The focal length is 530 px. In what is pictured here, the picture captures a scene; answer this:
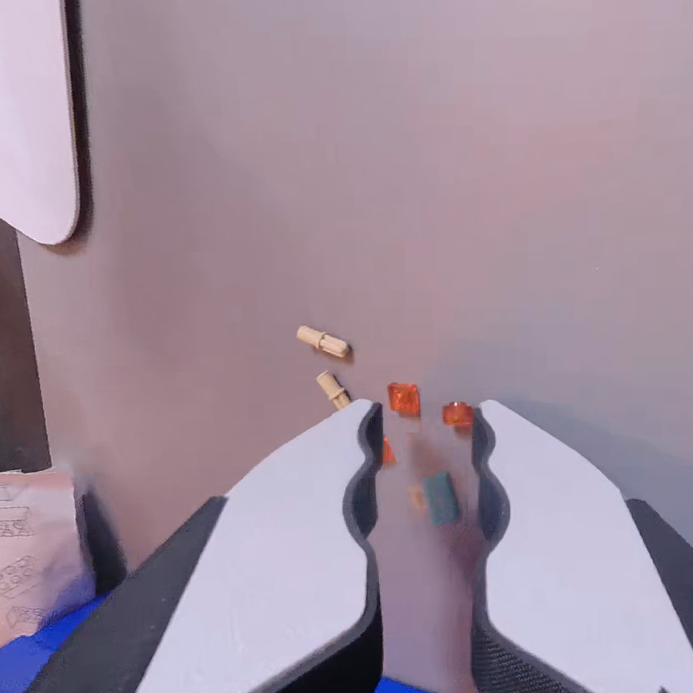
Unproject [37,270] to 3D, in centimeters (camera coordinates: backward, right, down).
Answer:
(-25.2, -12.2, -2.6)

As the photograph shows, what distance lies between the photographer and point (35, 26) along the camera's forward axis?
0.195 metres

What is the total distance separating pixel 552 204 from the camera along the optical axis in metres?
0.118

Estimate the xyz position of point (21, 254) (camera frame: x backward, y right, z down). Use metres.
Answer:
(-0.255, -0.129, -0.032)

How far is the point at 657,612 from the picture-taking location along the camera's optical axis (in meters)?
0.062

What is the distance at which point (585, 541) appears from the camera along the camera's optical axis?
7.6 centimetres

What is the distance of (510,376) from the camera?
5.27 inches

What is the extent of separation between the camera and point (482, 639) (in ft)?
0.209

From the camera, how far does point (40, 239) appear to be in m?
0.235

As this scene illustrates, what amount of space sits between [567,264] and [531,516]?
0.062m

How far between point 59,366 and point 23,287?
1.39 inches

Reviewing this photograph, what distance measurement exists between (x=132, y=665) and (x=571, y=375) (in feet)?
0.348

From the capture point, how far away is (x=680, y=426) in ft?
0.363

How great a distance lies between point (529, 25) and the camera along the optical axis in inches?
4.45

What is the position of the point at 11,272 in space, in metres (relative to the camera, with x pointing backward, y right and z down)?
(-0.266, -0.139, -0.026)
